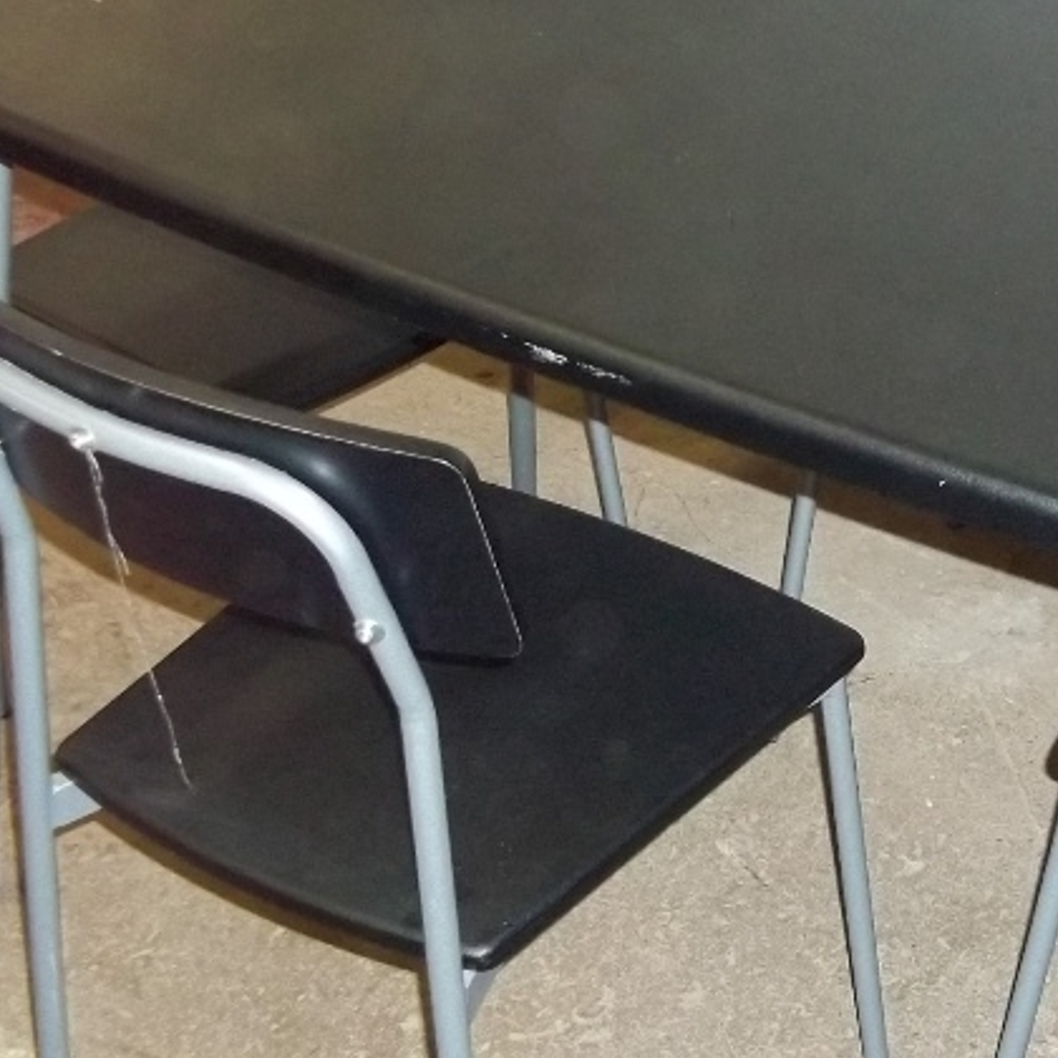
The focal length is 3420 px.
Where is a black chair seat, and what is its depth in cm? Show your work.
Pixel: (505, 734)
Edges: (112, 809), (860, 643)
Apparent span = √((860 - 112)² + (809 - 643)²) = 766 px
Actual span ≈ 40.2 cm
Depth = focal length × actual span / apparent span = 3420 × 40.2 / 766 = 179.5 cm
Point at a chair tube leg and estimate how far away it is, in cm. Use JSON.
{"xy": [41, 895], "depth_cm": 182.5}
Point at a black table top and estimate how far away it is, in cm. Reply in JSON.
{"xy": [797, 152], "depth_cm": 177.7}
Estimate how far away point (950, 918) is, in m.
2.229
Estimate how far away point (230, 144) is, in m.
1.766
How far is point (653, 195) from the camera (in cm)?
173.3
